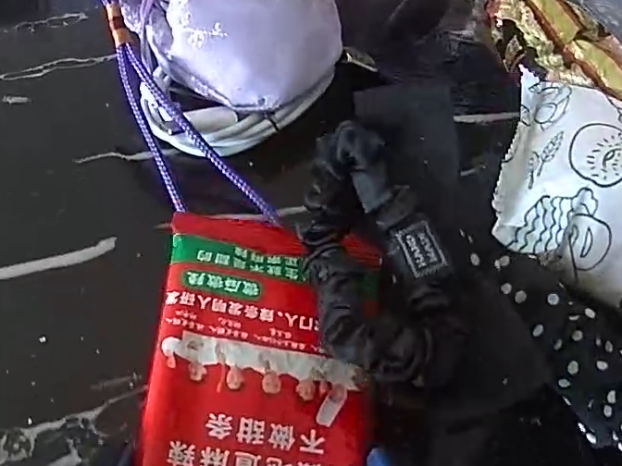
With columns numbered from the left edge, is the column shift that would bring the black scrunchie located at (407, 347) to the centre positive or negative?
negative
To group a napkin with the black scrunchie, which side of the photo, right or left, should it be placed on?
right
